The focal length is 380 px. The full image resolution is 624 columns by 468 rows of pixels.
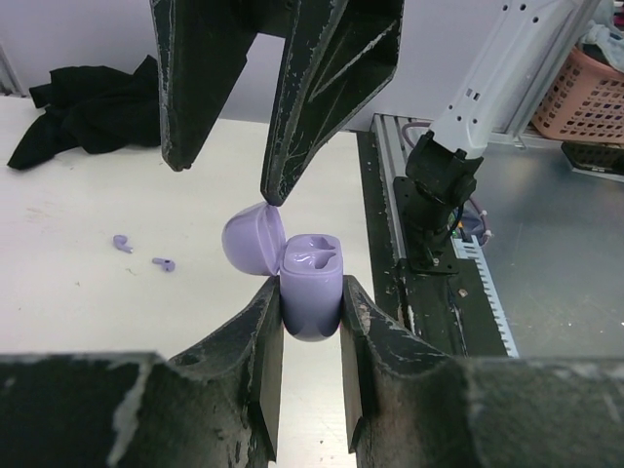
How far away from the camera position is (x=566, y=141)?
31.04 inches

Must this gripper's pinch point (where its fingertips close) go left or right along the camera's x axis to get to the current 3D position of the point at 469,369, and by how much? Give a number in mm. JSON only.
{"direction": "right", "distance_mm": 16}

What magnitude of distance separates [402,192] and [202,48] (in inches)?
20.14

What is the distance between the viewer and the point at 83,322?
0.416 m

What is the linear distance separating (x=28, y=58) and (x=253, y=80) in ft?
1.372

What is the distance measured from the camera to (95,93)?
1.934 ft

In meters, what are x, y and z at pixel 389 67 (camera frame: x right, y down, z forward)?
(0.029, -0.068, 0.155)

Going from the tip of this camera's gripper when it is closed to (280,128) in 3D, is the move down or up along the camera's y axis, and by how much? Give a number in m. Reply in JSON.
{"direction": "up", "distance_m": 0.053}

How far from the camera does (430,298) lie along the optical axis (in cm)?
49.3

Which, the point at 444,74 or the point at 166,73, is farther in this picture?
the point at 444,74

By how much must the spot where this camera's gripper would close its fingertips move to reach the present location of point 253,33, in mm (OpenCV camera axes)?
(-26, -107, 16)

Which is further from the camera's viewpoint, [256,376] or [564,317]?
[564,317]

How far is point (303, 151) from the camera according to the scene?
136 millimetres

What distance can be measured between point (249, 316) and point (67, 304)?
0.426 metres

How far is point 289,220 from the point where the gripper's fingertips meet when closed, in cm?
41.4

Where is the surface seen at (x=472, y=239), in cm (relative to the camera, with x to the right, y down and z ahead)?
(23.5, 0.9, 57.7)

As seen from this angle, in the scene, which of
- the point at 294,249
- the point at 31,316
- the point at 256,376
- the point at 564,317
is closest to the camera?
the point at 256,376

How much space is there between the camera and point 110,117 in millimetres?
580

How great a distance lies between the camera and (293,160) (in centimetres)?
13.1

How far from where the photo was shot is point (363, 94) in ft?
0.502

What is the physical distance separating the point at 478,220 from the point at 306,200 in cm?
27.2

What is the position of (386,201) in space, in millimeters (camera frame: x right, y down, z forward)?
(112, -52, 624)

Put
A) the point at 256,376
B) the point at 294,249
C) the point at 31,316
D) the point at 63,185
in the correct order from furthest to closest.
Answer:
the point at 63,185, the point at 31,316, the point at 294,249, the point at 256,376

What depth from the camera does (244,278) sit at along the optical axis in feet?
1.580

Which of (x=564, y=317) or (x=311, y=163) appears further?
(x=311, y=163)

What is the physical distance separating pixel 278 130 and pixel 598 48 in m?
0.817

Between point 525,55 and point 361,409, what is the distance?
1.419 ft
